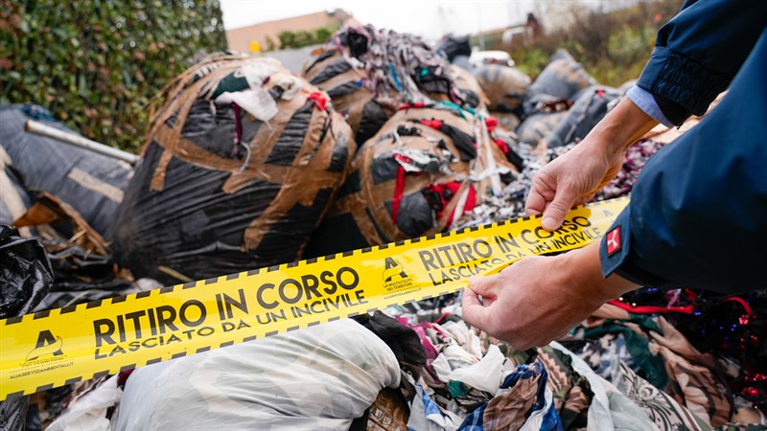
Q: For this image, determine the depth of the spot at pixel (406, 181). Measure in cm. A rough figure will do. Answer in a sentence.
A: The camera sees the spot at pixel (406, 181) at a depth of 171 centimeters.
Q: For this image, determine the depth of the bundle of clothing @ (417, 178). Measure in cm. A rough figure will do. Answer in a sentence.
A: The camera sees the bundle of clothing @ (417, 178) at a depth of 171 centimeters.
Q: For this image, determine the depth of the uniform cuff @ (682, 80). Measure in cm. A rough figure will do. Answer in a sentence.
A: The camera sees the uniform cuff @ (682, 80) at a depth of 102 centimeters.
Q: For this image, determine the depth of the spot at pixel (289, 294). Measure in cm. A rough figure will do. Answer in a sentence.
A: The camera sees the spot at pixel (289, 294) at a depth of 102 centimeters.
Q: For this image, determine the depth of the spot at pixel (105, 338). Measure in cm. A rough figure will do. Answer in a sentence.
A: The camera sees the spot at pixel (105, 338) at a depth of 94 centimeters.
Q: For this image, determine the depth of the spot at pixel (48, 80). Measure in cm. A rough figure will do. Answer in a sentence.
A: The camera sees the spot at pixel (48, 80) at a depth of 248 centimeters.
